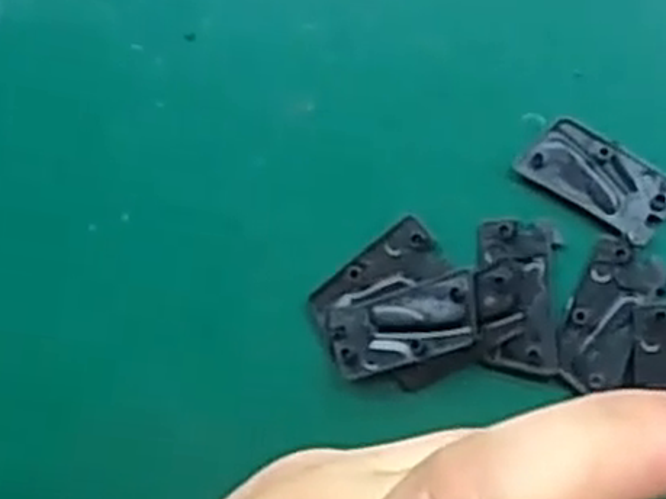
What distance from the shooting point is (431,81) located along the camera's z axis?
255 millimetres

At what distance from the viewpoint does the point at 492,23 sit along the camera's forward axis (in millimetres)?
252

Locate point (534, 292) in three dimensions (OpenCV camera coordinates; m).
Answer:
(0.045, 0.009, 0.242)

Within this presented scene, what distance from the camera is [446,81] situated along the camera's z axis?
0.25m

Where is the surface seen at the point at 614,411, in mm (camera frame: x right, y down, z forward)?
(37, 21, 144)

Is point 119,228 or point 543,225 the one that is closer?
point 543,225

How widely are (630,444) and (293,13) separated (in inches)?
6.08

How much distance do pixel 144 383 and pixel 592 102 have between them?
12.3 cm

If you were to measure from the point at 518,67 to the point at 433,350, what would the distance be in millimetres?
68

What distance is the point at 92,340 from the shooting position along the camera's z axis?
0.906 ft

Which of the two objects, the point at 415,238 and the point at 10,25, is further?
the point at 10,25

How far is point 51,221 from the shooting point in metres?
0.28

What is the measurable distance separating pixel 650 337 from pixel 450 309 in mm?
44

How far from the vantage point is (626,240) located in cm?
23.8

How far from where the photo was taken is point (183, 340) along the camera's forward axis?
268 millimetres

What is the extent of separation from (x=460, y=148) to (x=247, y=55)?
56mm

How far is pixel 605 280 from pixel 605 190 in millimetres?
20

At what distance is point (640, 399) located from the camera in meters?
0.14

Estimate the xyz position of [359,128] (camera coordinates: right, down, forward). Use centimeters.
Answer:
(0.6, -2.8, 25.7)

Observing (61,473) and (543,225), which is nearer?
(543,225)

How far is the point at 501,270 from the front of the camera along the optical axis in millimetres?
243
